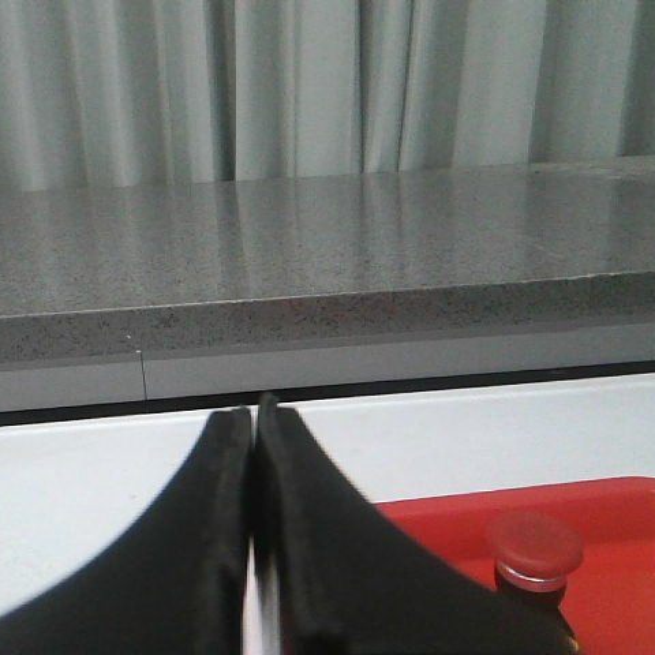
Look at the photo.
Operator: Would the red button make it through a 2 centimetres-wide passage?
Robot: no
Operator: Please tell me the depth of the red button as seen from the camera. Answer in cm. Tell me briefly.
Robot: The camera is 28.5 centimetres from the red button.
